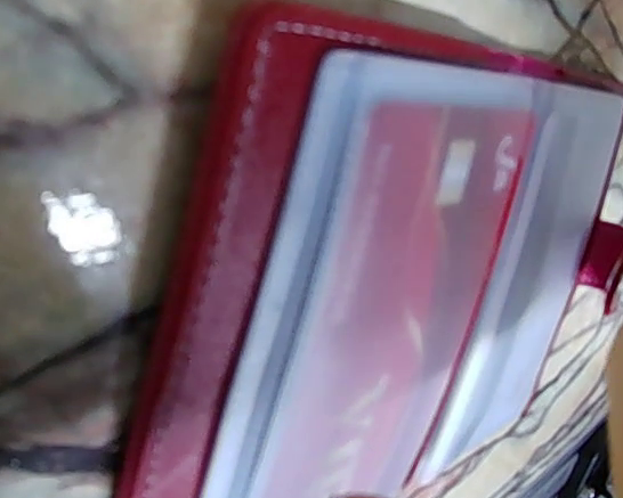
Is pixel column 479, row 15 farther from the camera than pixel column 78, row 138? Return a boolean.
True

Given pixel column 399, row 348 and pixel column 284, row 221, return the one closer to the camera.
Pixel column 284, row 221

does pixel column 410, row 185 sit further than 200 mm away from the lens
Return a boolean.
False

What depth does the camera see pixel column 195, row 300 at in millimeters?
96 mm

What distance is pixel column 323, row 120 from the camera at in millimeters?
97 mm

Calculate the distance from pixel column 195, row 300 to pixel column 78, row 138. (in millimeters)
27 mm

